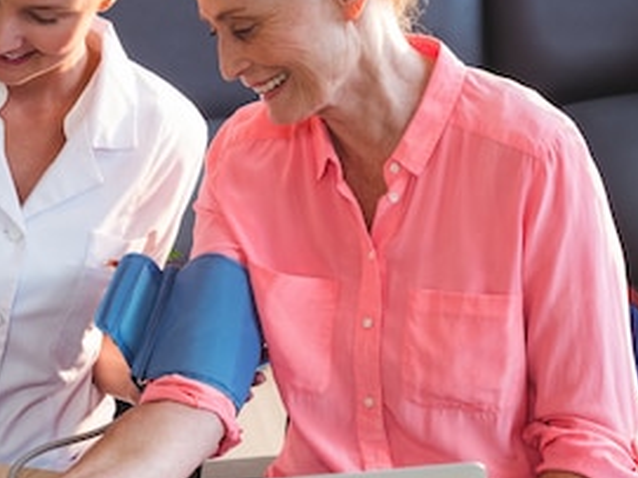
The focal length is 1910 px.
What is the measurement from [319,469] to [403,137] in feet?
1.04

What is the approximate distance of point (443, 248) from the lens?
1.72 metres

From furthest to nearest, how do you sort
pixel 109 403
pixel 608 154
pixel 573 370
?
pixel 608 154
pixel 109 403
pixel 573 370

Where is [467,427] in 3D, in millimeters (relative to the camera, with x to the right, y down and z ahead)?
(133, 169, 1728)

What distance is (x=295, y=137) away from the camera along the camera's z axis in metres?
1.78

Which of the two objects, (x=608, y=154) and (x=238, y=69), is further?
(x=608, y=154)

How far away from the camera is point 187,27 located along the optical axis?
3.31 m

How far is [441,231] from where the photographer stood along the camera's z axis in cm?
172

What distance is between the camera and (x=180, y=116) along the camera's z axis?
6.42 ft

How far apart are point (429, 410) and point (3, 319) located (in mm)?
455

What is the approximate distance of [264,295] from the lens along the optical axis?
1.73 metres

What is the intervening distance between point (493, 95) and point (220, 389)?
371 mm

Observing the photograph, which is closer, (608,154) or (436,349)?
(436,349)

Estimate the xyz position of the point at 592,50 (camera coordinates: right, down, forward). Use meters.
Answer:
(0.49, -0.34, 3.47)

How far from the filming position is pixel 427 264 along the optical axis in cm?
172

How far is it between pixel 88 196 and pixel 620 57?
5.89 feet

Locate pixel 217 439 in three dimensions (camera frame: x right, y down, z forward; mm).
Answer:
(-85, 168, 1605)

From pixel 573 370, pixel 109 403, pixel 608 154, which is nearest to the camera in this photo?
pixel 573 370

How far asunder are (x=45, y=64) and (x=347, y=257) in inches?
14.1

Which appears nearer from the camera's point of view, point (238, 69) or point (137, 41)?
point (238, 69)

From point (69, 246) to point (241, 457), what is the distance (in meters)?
0.31

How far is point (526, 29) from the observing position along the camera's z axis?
345cm

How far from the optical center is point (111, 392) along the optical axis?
1890mm
